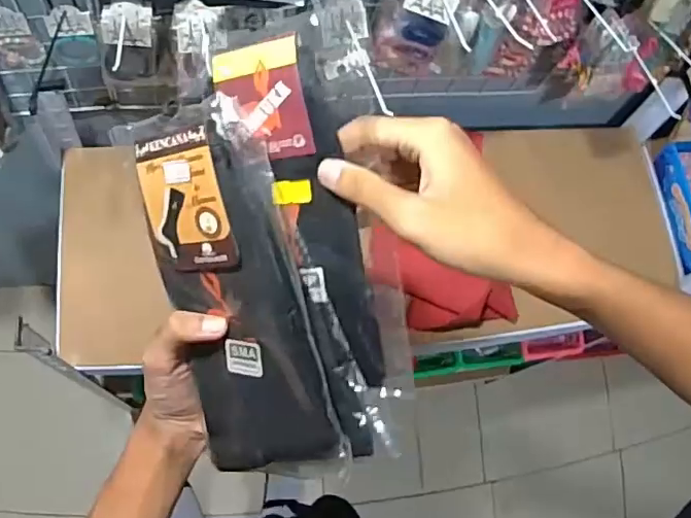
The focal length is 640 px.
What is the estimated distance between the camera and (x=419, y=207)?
1.018 ft

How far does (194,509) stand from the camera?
4.304ft

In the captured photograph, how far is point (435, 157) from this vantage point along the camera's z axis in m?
0.316

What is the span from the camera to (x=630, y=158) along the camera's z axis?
0.976 m

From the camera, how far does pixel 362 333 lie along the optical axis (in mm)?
368

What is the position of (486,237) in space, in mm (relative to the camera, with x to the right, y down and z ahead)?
(69, -9, 306)

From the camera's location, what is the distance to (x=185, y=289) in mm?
367

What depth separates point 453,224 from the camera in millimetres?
305

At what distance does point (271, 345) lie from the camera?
1.152 ft

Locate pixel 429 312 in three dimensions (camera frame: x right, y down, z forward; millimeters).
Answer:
(105, 68, 787)

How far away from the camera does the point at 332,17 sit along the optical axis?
59.1 centimetres
